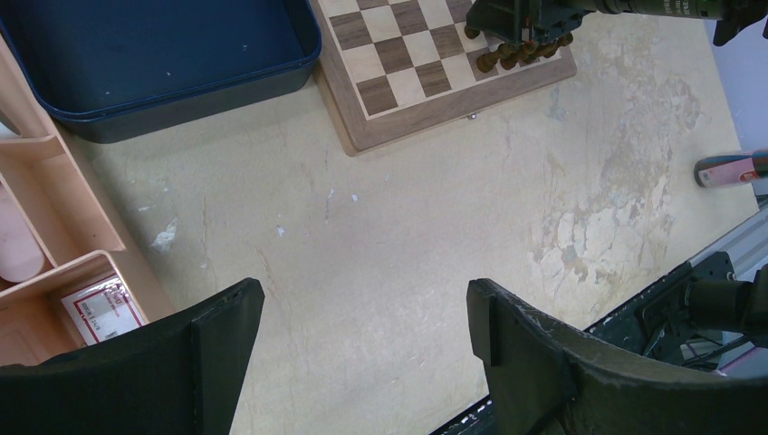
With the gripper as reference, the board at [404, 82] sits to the right.
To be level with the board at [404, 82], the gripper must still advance 25 cm.
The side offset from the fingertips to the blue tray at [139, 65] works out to 18 cm to the left.
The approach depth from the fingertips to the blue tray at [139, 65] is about 20 cm.
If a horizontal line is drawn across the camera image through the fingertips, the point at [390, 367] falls below it.
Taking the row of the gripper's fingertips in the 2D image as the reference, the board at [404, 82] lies above it.
